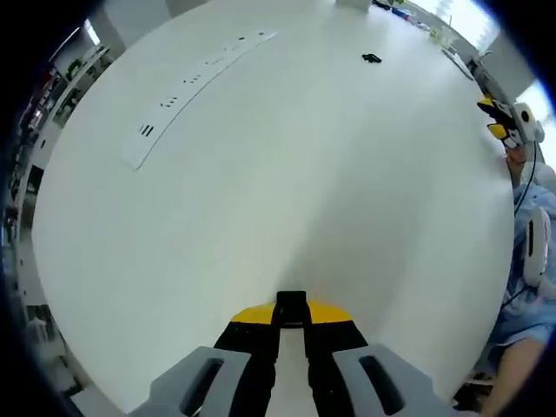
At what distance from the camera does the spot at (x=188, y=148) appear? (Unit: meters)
0.141 m
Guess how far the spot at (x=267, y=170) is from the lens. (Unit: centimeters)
13.9 cm
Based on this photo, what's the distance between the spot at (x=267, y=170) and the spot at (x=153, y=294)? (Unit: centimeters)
14.6 cm
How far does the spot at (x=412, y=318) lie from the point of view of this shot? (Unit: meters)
0.121 m
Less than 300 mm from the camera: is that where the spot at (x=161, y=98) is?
yes
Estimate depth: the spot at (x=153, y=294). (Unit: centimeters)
11.9 cm
